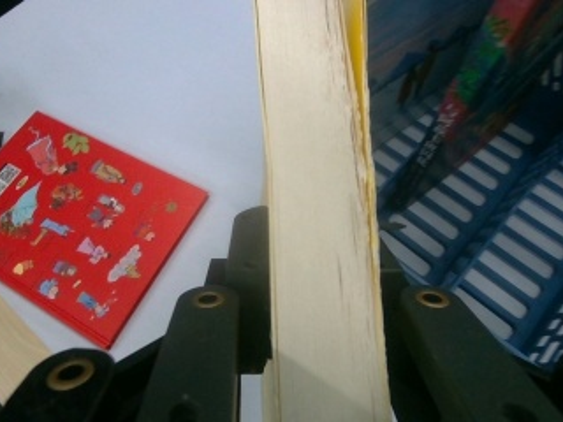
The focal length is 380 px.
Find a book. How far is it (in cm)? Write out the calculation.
Position in the image: (69, 218)
Edges: (16, 291), (110, 149)
Size in the image = √((110 - 16)² + (291 - 149)²) = 170 px
Actual size ≈ 17.0 cm
Depth = focal length · actual size / size in the image = 380 · 17.0 / 170 = 38.0 cm
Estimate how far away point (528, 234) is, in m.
0.356
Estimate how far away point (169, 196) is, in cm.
39.3
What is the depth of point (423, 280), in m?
0.344
